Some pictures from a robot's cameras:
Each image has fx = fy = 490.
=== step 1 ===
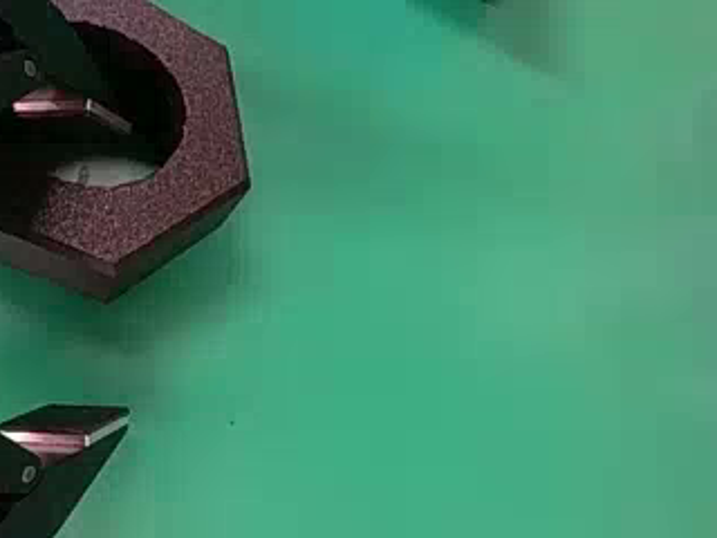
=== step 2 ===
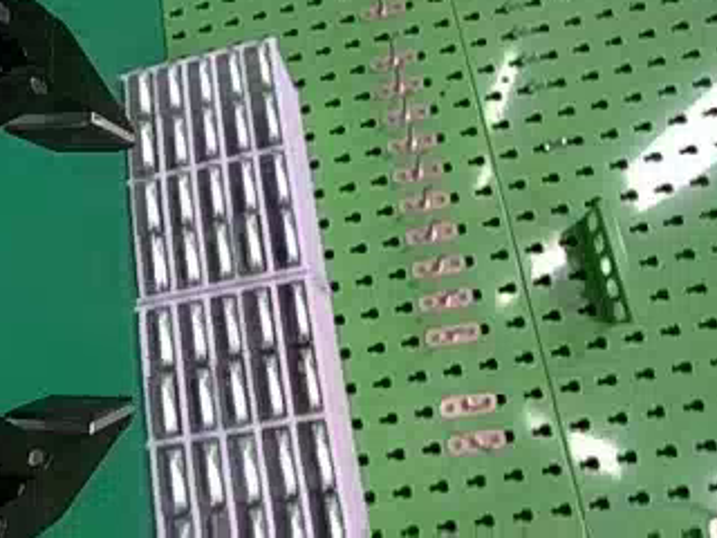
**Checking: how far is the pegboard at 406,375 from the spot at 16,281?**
18.9 inches

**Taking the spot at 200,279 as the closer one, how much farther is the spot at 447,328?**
4.3 inches

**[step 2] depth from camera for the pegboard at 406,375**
27.0 inches

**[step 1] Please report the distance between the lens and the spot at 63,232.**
5.0 inches

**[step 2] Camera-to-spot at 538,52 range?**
30.2 inches

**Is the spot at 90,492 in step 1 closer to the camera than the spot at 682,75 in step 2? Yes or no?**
yes

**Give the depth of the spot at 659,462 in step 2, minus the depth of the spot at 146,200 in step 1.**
19.3 inches

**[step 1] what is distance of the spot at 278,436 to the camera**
7.3 inches

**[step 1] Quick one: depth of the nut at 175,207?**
5.6 inches

